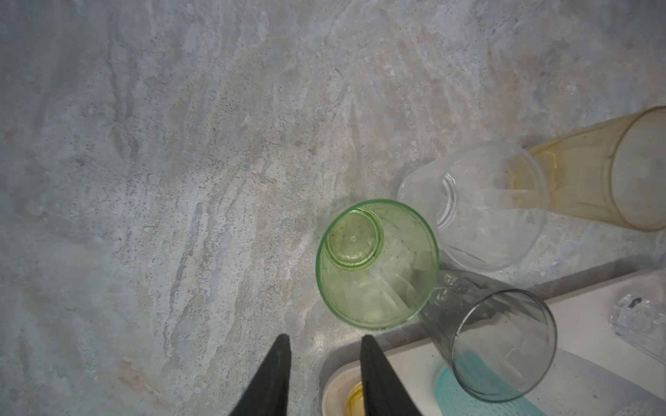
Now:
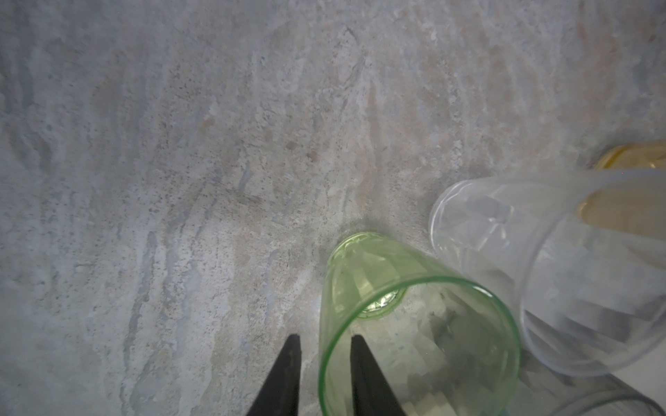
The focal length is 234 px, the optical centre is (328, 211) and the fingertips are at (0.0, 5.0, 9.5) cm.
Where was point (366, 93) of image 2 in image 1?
[348, 109]
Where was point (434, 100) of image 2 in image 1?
[395, 114]
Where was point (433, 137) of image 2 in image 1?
[396, 138]
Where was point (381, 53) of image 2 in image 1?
[358, 84]
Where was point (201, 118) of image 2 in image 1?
[238, 125]
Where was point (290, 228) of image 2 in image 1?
[296, 202]
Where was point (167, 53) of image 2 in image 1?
[219, 84]
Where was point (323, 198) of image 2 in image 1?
[320, 180]
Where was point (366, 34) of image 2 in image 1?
[347, 72]
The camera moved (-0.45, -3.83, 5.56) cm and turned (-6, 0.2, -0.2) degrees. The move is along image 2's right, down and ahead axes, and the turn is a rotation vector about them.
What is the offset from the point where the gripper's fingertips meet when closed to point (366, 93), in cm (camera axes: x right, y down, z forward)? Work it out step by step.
Match in image 1: (348, 109)
Lens distortion: small
With the camera's turn undone = (348, 109) rotated by (6, -0.2, 0.2) degrees = (349, 78)
Parallax in x = 349 - 366 = -17 px
Pixels from centre = 349 - 328 = 21 px
Depth = (focal length × move right - pixels from centre × move ahead) / parallax = (234 × (-0.45) - 21 × 5.56) / (-17) = (-105.3 - 116.76) / (-17) = -222.06 / (-17) = 13.1 cm
Right of the camera ≈ 2.1 cm
Down from the camera ≈ -6.2 cm
From the fingertips = (right, down, depth) - fingertips = (2.1, -6.2, 13.1) - (0.0, 5.0, 9.5) = (2.1, -11.2, 3.6) cm
Is that point where the fingertips would close? no
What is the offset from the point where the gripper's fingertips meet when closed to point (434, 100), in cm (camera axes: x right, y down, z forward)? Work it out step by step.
Match in image 1: (395, 114)
Lens distortion: small
With the camera's turn undone = (395, 114) rotated by (6, -0.2, 0.2) degrees = (398, 84)
Parallax in x = 398 - 434 = -36 px
Pixels from centre = 398 - 328 = 70 px
Depth = (focal length × move right - pixels from centre × move ahead) / parallax = (234 × (-0.45) - 70 × 5.56) / (-36) = (-105.3 - 389.2) / (-36) = -494.5 / (-36) = 13.7 cm
Right of the camera ≈ 6.2 cm
Down from the camera ≈ -6.1 cm
From the fingertips = (right, down, depth) - fingertips = (6.2, -6.1, 13.7) - (0.0, 5.0, 9.5) = (6.2, -11.1, 4.2) cm
Is that point where the fingertips would close? no
